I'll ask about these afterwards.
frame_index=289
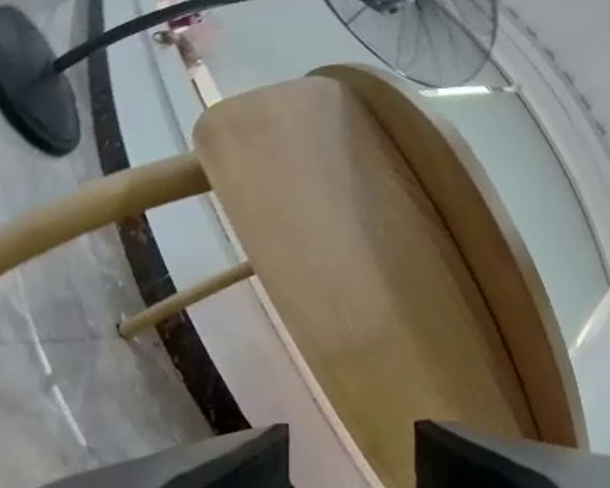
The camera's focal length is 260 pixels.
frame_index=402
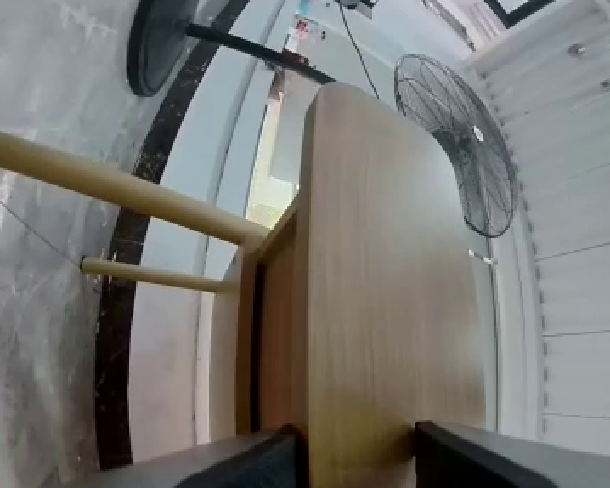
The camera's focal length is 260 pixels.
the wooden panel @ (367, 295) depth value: 10 cm
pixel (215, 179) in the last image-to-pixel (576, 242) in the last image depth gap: 61 cm
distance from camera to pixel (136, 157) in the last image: 82 cm
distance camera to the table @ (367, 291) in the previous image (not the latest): 13 cm
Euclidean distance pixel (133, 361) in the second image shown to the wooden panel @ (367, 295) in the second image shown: 79 cm
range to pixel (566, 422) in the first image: 9 cm
